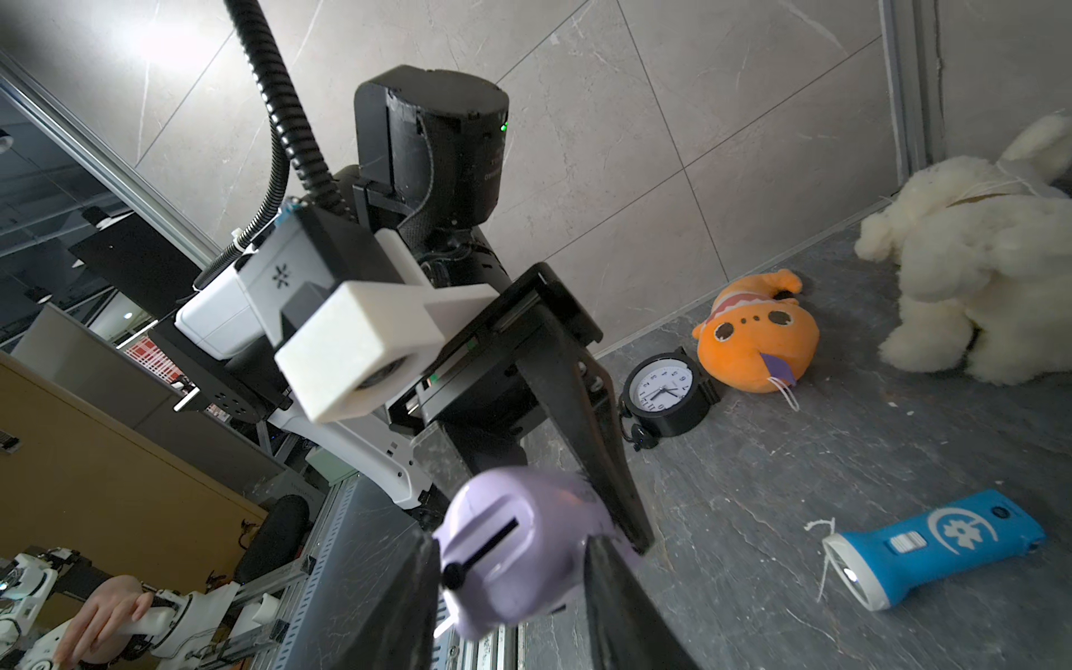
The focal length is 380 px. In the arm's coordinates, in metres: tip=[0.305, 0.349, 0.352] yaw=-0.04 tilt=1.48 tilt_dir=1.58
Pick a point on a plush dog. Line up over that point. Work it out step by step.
Plush dog: at (958, 289)
Spot straight below the gripper: (530, 561)
Gap right in the picture ≈ 0.283 m
Gap up in the picture ≈ 0.228 m
Picture right, in the arm's axes = (cos(yaw), sin(yaw)) = (cos(-0.04), sin(-0.04)) = (0.999, -0.040)
Picture up, in the arm's axes = (-sin(yaw), cos(yaw)) = (0.040, 0.999)
Move = gap right × picture right + gap up × picture up = 0.283 × (0.999, -0.040) + 0.228 × (0.040, 0.999) = (0.292, 0.216) m
Goal = tip + move = (0.305, 0.349) + (0.292, 0.216) = (0.597, 0.565) m
Distance to move = √(0.292² + 0.216²) = 0.363 m
Lined up before the move (within 0.02 m)? 0.363 ≥ 0.02, so no
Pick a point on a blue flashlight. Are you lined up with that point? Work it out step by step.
Blue flashlight: at (902, 550)
Spot straight below the gripper: (530, 561)
Gap right in the picture ≈ 0.141 m
Gap up in the picture ≈ 0.099 m
Picture right, in the arm's axes = (cos(yaw), sin(yaw)) = (cos(-0.04), sin(-0.04)) = (0.999, -0.040)
Picture up, in the arm's axes = (-sin(yaw), cos(yaw)) = (0.040, 0.999)
Move = gap right × picture right + gap up × picture up = 0.141 × (0.999, -0.040) + 0.099 × (0.040, 0.999) = (0.145, 0.093) m
Goal = tip + move = (0.305, 0.349) + (0.145, 0.093) = (0.450, 0.442) m
Distance to move = √(0.145² + 0.093²) = 0.172 m
Lined up (within 0.02 m)? 0.172 ≥ 0.02, so no
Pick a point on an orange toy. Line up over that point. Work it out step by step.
Orange toy: at (757, 336)
Spot straight below the gripper: (530, 561)
Gap right in the picture ≈ 0.151 m
Gap up in the picture ≈ 0.286 m
Picture right, in the arm's axes = (cos(yaw), sin(yaw)) = (cos(-0.04), sin(-0.04)) = (0.999, -0.040)
Picture up, in the arm's axes = (-sin(yaw), cos(yaw)) = (0.040, 0.999)
Move = gap right × picture right + gap up × picture up = 0.151 × (0.999, -0.040) + 0.286 × (0.040, 0.999) = (0.162, 0.280) m
Goal = tip + move = (0.305, 0.349) + (0.162, 0.280) = (0.467, 0.629) m
Distance to move = √(0.162² + 0.280²) = 0.323 m
Lined up before the move (within 0.02 m)? 0.323 ≥ 0.02, so no
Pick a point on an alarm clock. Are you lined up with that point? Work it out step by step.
Alarm clock: at (668, 396)
Spot straight below the gripper: (530, 561)
Gap right in the picture ≈ 0.041 m
Gap up in the picture ≈ 0.320 m
Picture right, in the arm's axes = (cos(yaw), sin(yaw)) = (cos(-0.04), sin(-0.04)) = (0.999, -0.040)
Picture up, in the arm's axes = (-sin(yaw), cos(yaw)) = (0.040, 0.999)
Move = gap right × picture right + gap up × picture up = 0.041 × (0.999, -0.040) + 0.320 × (0.040, 0.999) = (0.054, 0.318) m
Goal = tip + move = (0.305, 0.349) + (0.054, 0.318) = (0.359, 0.667) m
Distance to move = √(0.054² + 0.318²) = 0.323 m
Lined up (within 0.02 m)? 0.323 ≥ 0.02, so no
